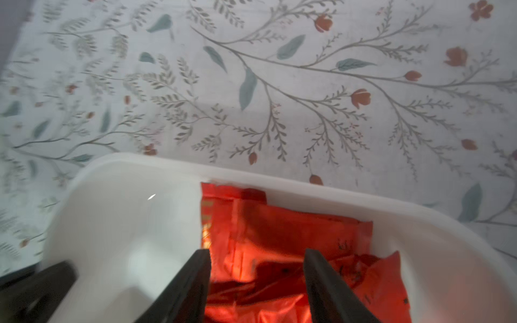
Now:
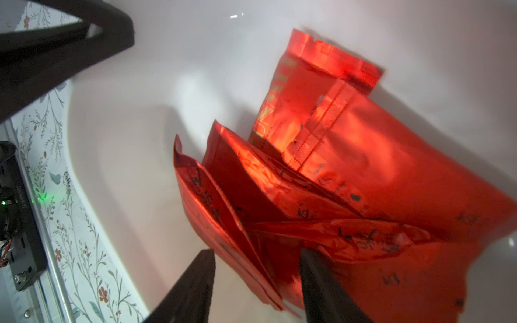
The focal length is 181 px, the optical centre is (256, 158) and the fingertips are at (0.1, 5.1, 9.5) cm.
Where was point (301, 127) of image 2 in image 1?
[229, 239]
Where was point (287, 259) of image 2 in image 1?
out of view
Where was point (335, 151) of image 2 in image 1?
[256, 245]
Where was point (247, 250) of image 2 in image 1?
out of view
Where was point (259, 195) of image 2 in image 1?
out of view
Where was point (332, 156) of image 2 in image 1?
[256, 249]
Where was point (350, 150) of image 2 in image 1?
[265, 238]
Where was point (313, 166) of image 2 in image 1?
[248, 264]
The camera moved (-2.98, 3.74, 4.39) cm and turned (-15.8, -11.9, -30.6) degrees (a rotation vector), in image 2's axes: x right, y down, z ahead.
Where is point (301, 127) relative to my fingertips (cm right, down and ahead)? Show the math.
Match in image 1: (229, 239)
Lens distortion: small, but non-square pixels can throw off triangulation
Depth by eye: about 10.5 cm
Right of the camera = (x - centre x) * depth / focal length = (301 - 256) * 10.5 / 181 = 2.6 cm
Down from the camera = (y - centre y) * depth / focal length = (127 - 158) * 10.5 / 181 = -1.8 cm
From the fingertips = (right, down, depth) - fingertips = (2.6, -1.8, 10.5) - (0.1, 5.1, 9.5) = (2.5, -6.9, 1.0) cm
Is that point where the fingertips would close? no
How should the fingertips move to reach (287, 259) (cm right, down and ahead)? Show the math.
Match in image 1: out of view, so can't triangulate
Depth by eye: about 9.5 cm
Right of the camera: about 1.6 cm
Down from the camera: about 4.9 cm
From the fingertips = (right, down, depth) - fingertips = (1.6, 4.9, 9.5) - (0.1, 5.1, 9.5) = (1.5, -0.2, 0.0) cm
Is that point where the fingertips would close? yes
